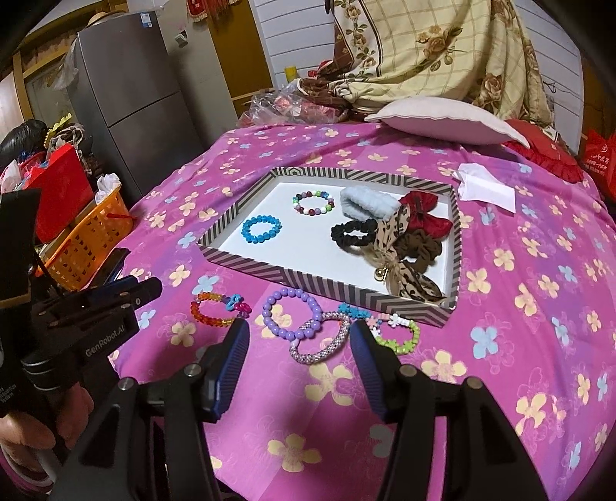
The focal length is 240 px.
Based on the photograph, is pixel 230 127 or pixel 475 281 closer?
pixel 475 281

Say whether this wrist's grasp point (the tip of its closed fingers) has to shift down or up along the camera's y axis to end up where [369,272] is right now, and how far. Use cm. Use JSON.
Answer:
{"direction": "up", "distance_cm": 2.7}

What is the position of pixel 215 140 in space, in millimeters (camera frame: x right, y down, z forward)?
(-639, -971, 1594)

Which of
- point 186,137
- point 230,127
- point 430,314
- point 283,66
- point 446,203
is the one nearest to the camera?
point 430,314

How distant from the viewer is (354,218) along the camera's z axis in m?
0.337

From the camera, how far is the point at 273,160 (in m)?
0.567

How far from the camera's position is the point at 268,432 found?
0.559 ft

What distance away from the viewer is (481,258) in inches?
9.29

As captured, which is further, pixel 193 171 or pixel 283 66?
pixel 283 66

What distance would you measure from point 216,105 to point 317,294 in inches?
67.08

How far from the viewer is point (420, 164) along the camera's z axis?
424mm

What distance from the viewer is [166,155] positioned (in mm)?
1154

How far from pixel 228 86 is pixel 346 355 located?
1631 mm

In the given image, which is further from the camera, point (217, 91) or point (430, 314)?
point (217, 91)

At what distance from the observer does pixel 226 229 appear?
14.31 inches

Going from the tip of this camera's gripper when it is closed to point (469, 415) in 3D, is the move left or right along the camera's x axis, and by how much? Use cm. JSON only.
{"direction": "right", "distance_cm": 5.3}

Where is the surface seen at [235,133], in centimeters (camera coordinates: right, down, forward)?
(-24.0, -50.7, 79.7)

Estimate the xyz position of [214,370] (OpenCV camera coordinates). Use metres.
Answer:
(-0.030, 0.039, 0.075)

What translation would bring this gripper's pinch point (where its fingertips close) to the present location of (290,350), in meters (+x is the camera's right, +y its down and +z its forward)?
(-0.007, 0.047, 0.090)

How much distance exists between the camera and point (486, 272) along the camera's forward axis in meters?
0.221

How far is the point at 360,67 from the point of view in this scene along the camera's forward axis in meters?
0.749

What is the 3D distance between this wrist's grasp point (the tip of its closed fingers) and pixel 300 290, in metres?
0.136

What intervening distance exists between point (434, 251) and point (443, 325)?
3.30 inches

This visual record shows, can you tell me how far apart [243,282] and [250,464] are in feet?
0.717

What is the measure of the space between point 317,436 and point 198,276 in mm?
265

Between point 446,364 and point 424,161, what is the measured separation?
431mm

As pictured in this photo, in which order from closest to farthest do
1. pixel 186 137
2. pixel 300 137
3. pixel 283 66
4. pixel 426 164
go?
pixel 426 164, pixel 300 137, pixel 283 66, pixel 186 137
